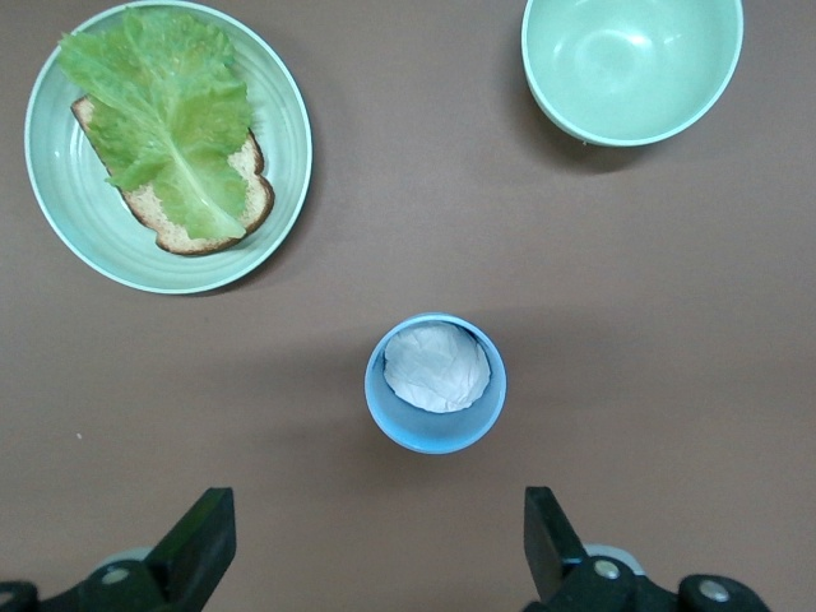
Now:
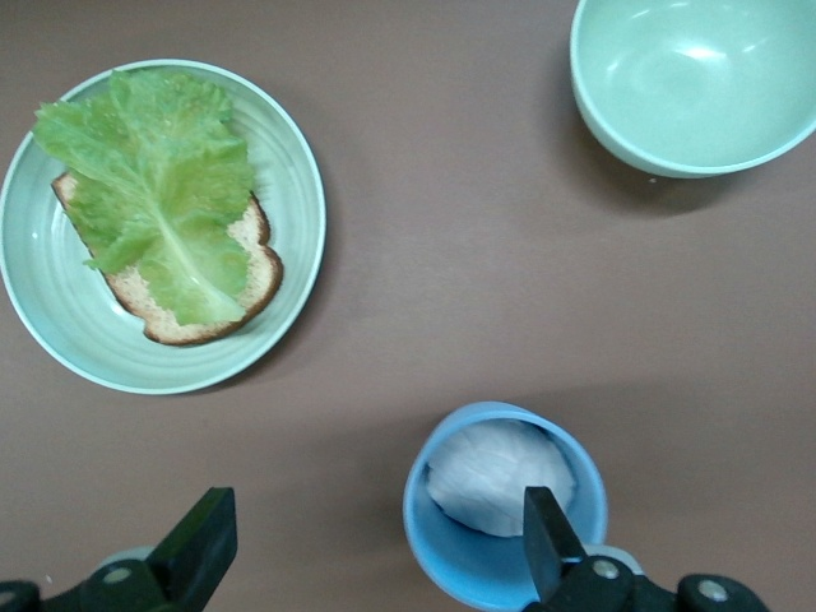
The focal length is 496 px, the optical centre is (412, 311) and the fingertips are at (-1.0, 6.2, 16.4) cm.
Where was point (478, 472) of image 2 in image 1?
[423, 364]
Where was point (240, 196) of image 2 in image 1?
[239, 131]
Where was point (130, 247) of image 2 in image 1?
[145, 170]
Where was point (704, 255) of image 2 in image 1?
[618, 209]
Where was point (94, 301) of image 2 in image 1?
[111, 213]
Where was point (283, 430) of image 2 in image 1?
[271, 329]
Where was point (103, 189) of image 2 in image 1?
[119, 115]
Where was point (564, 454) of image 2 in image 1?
[486, 353]
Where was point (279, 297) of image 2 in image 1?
[270, 220]
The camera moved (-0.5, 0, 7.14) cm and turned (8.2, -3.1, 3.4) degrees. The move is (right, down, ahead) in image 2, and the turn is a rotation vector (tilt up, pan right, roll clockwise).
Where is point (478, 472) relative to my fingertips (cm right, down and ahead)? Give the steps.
Match in image 1: (423, 364)
Lens distortion: small
With the camera's turn undone = (423, 364) rotated by (-8.2, 3.1, -3.4) degrees = (456, 436)
Parallax in y = 436 − 472 = -36 px
Pixels from centre = 436 − 311 = 125 px
Depth = (focal length × move down − pixels from centre × move ahead) / parallax = (496 × 0 − 125 × 7.14) / (-36) = (0 − 892.5) / (-36) = -892.5 / (-36) = 24.8 cm
Right of the camera = (x − centre x) × depth / focal length = (478 − 412) × 24.8 / 496 = 3.3 cm
Down from the camera = (y − centre y) × depth / focal length = (472 − 311) × 24.8 / 496 = 8.1 cm
From the fingertips = (right, down, depth) − fingertips = (3.3, 8.1, 24.8) − (-1.0, 6.2, 16.4) = (4.3, 1.9, 8.4) cm
Between the fingers? no
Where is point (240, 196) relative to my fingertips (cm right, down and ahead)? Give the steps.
Match in image 1: (239, 131)
Lens distortion: small
With the camera's turn undone = (239, 131) rotated by (-8.2, 3.1, -3.4) degrees = (267, 219)
Parallax in x = 267 − 240 = 27 px
Pixels from centre = 267 − 412 = -145 px
Depth = (focal length × move right − pixels from centre × move ahead) / parallax = (496 × (-0.5) − (-145) × 7.14) / 27 = (-248 − (-1035.3)) / 27 = 787.3 / 27 = 29.2 cm
Right of the camera = (x − centre x) × depth / focal length = (240 − 412) × 29.2 / 496 = -10.1 cm
Down from the camera = (y − centre y) × depth / focal length = (196 − 311) × 29.2 / 496 = -6.8 cm
From the fingertips = (right, down, depth) − fingertips = (-10.1, -6.8, 29.2) − (-1.0, 6.2, 16.4) = (-9.1, -13.0, 12.8) cm
Between the fingers? no
